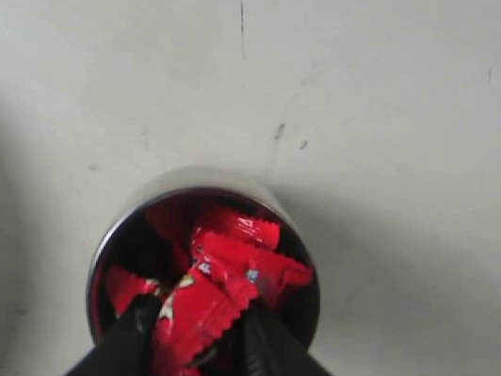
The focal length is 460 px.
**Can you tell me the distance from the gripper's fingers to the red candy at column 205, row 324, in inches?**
0.7 in.

